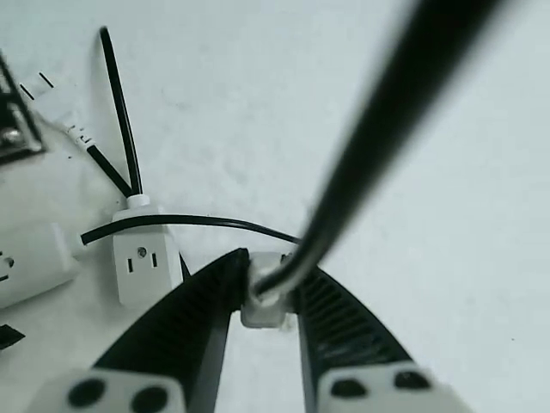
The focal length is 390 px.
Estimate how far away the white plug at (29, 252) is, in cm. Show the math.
True span ≈ 3.6 cm
Edge pixels: (22, 227), (42, 292)
Apparent span = √((42 − 22)² + (292 − 227)²) = 68 px
Distance = focal length × true span ÷ apparent span = 390 × 3.6 ÷ 68 = 20.6 cm
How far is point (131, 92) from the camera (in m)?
0.24
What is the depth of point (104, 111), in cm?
23.5
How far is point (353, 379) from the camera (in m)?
0.08
